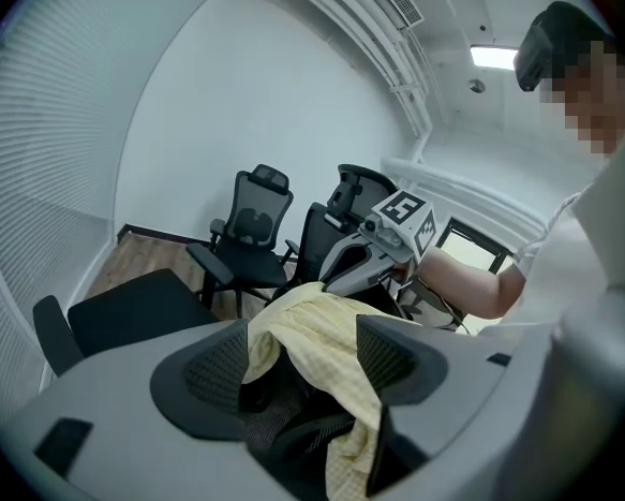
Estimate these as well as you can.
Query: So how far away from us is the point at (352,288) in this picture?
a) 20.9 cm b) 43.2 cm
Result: a
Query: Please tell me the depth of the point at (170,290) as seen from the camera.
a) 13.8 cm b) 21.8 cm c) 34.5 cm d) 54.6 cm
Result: d
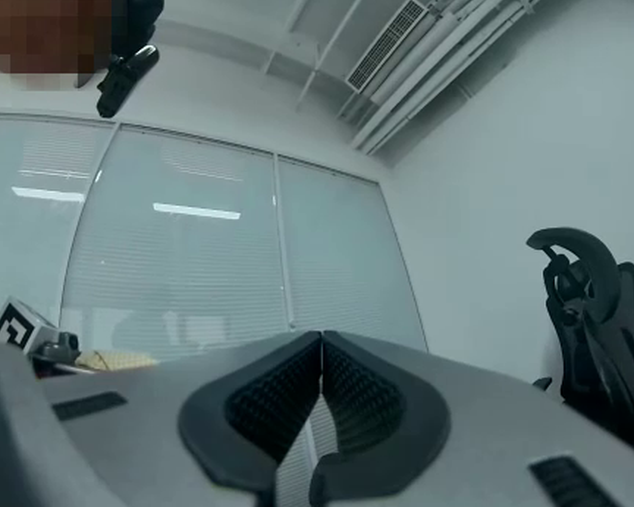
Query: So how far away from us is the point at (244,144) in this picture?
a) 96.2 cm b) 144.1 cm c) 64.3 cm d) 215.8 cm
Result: b
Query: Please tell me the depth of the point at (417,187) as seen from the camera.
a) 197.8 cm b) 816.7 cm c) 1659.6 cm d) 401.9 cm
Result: a
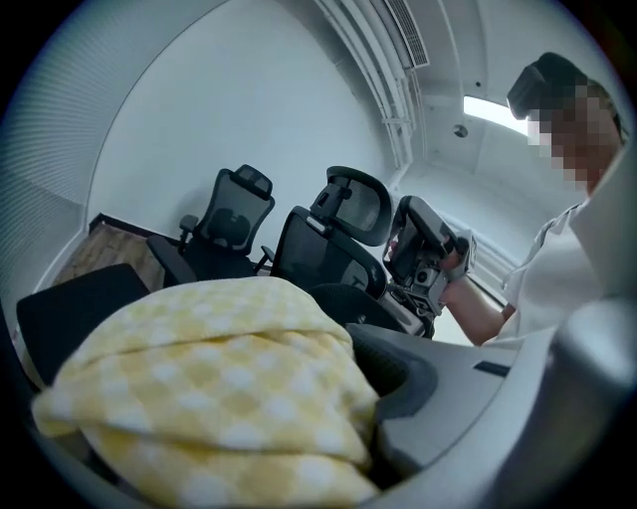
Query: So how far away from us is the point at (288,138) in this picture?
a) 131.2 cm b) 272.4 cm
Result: a
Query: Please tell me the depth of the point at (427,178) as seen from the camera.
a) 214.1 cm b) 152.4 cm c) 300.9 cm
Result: a
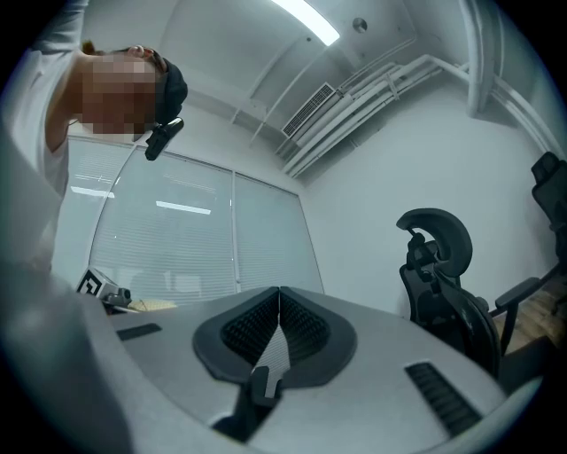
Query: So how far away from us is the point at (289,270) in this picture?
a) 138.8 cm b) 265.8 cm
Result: a
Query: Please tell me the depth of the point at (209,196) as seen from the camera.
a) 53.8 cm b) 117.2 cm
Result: b
